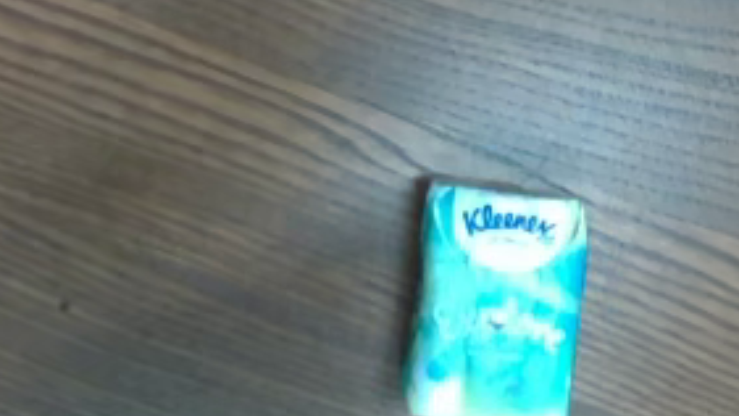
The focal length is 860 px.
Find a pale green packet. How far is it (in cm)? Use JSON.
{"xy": [503, 240], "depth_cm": 26.8}
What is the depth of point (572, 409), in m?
0.30
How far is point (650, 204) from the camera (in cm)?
30.3
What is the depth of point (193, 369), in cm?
28.6
